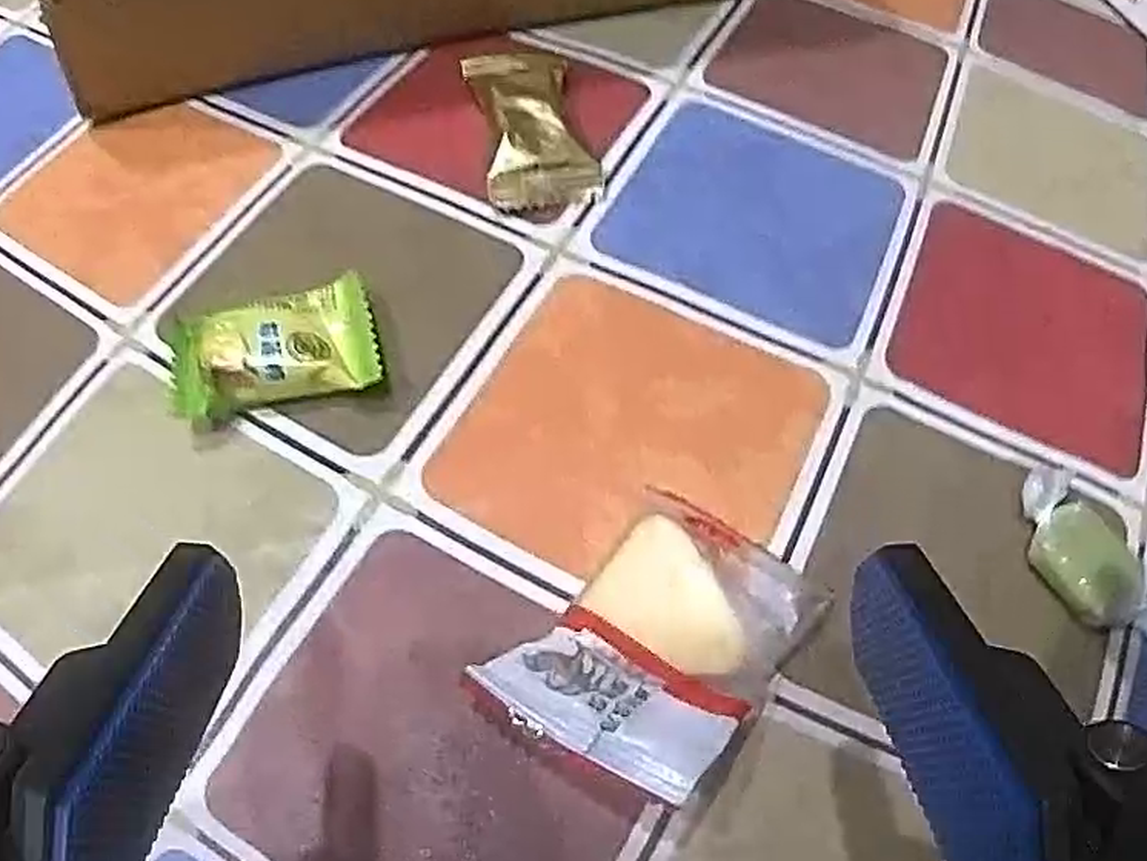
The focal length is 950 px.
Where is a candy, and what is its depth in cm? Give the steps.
Position in the image: (295, 346)
Edges: (175, 368), (374, 327)
Apparent span = √((374 - 175)² + (368 - 327)²) = 203 px
Real span ≈ 4.4 cm
Distance = focal length × real span / apparent span = 950 × 4.4 / 203 = 20.6 cm
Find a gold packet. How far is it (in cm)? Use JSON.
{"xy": [543, 166], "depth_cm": 23.6}
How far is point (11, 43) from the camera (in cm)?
29.0
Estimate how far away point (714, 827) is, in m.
0.142
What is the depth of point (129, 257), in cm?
22.3
